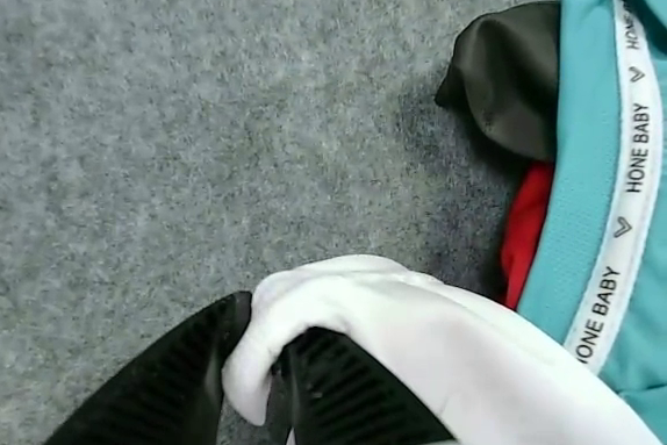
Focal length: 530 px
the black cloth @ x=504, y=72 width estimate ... 3 cm
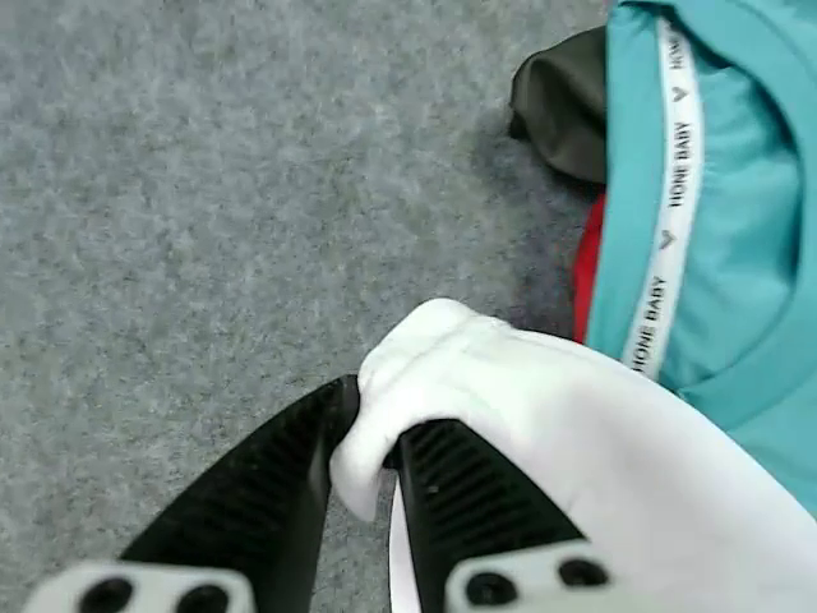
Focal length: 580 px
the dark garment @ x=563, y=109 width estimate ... 3 cm
